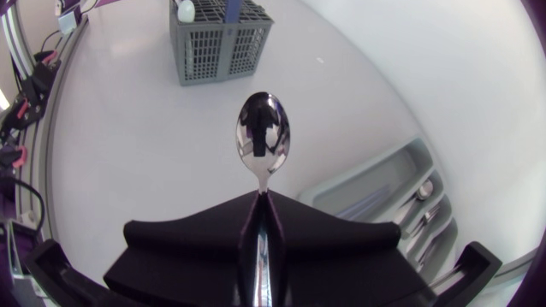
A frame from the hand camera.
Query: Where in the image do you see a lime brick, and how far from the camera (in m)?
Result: can't see any lime brick
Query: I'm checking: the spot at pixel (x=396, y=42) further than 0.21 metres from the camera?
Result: yep
